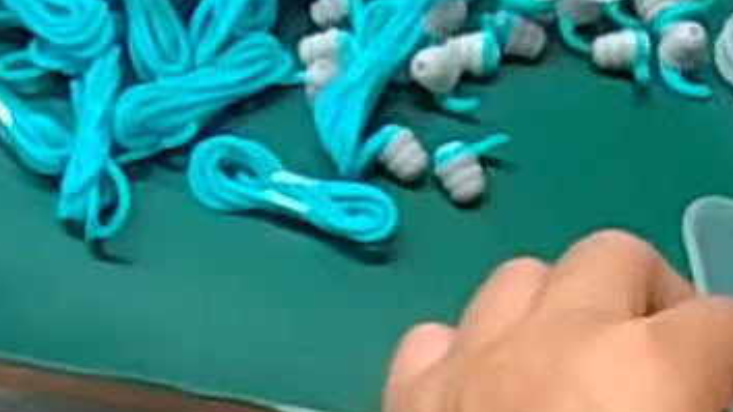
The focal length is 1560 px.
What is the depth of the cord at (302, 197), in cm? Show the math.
Opposite edges: (187, 163), (398, 216)
True size ≈ 5.3 cm
Apparent size = √((398 − 187)² + (216 − 163)²) = 218 px
Distance from the camera = focal length × true size ÷ apparent size = 1560 × 5.3 ÷ 218 = 37.9 cm
